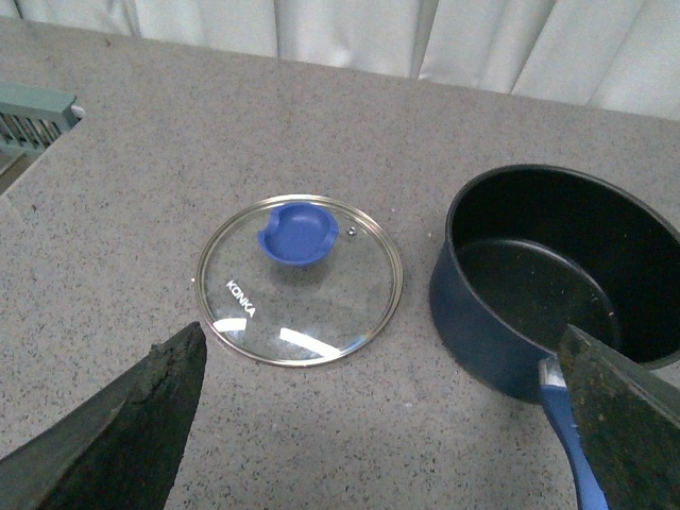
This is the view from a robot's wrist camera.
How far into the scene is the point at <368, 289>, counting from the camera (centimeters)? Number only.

35.3

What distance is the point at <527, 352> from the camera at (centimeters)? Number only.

24.1

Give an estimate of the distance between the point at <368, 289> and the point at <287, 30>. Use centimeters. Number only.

40.4

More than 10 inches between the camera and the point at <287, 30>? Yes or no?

Yes.

